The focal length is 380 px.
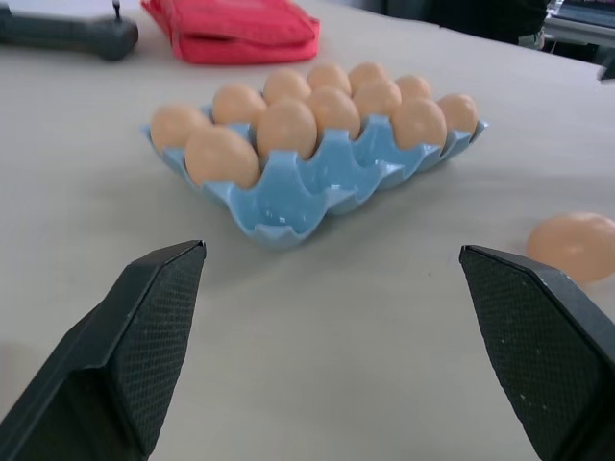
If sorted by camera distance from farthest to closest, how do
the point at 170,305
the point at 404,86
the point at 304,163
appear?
the point at 404,86 > the point at 304,163 > the point at 170,305

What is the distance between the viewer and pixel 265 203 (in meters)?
0.206

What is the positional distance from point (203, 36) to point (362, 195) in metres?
0.339

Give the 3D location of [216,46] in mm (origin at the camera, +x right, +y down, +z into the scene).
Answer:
(-106, -218, 442)

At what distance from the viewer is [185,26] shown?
416mm

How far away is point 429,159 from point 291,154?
98 mm

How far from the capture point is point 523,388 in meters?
0.074

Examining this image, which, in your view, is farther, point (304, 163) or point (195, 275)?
point (304, 163)

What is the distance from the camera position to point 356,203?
0.208m

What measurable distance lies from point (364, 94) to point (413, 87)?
0.051 metres

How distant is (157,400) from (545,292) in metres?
0.074

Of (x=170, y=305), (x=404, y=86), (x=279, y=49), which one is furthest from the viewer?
(x=279, y=49)

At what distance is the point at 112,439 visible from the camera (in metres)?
0.060

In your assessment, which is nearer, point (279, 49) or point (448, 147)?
point (448, 147)

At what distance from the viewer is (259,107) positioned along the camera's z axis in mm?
240

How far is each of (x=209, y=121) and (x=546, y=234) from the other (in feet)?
0.659

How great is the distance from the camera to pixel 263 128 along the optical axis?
0.743 ft

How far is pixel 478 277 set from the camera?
94 mm

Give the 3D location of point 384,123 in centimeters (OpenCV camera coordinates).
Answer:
(5.2, -7.3, 25.5)

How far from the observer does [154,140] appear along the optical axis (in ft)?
0.735

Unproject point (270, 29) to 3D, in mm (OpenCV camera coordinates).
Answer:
(-44, -246, 456)

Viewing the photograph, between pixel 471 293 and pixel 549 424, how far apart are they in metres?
0.037
